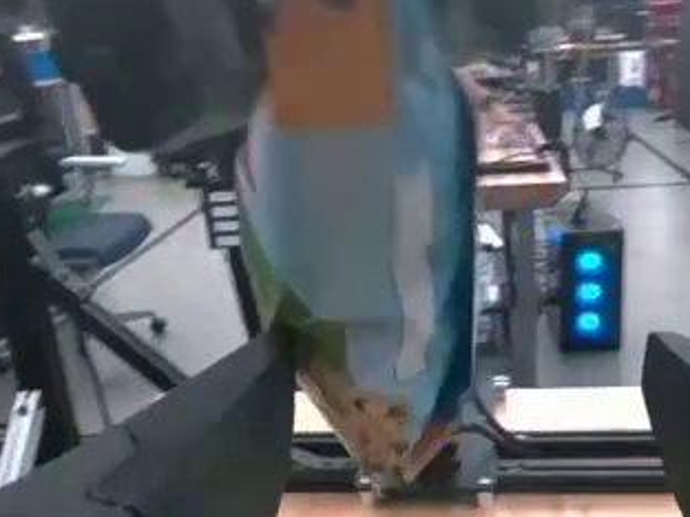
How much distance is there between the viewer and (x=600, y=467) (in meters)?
0.633

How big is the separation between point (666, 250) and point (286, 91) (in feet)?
12.889

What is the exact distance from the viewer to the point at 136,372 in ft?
2.257

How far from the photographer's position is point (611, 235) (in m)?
2.580

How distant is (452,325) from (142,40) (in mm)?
94

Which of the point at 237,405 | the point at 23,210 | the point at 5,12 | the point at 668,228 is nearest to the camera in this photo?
the point at 237,405

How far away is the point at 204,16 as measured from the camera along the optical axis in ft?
0.476

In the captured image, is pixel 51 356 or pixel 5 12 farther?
pixel 51 356

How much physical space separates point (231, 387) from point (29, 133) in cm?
11.7

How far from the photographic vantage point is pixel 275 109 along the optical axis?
0.269 ft

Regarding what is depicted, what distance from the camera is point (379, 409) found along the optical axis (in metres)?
0.106

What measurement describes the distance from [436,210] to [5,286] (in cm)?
65.7

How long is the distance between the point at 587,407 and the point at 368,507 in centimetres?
26.1

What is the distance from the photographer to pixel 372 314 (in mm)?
95

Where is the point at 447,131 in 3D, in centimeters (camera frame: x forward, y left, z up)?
(8.2, -1.2, 1.5)

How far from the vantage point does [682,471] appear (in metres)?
0.095

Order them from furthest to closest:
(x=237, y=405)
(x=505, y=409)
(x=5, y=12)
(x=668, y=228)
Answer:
1. (x=668, y=228)
2. (x=505, y=409)
3. (x=5, y=12)
4. (x=237, y=405)

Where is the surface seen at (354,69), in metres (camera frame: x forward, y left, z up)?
(0.079, -0.001, 0.021)

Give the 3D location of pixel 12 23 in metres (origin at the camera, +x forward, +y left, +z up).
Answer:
(0.160, 0.071, 0.051)

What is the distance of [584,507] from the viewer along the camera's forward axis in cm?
60.8

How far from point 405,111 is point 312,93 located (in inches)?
0.42

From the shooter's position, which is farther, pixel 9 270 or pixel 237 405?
pixel 9 270

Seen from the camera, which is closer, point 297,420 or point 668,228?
point 297,420
